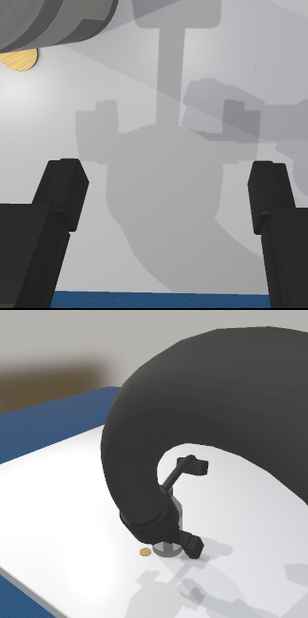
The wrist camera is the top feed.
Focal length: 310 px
To line the gripper up with the coin located at (20, 59), it needs to move 3.7 inches to the left.
In the gripper's forward direction, the gap from the tips to the coin located at (20, 59) measures 3.3 inches.
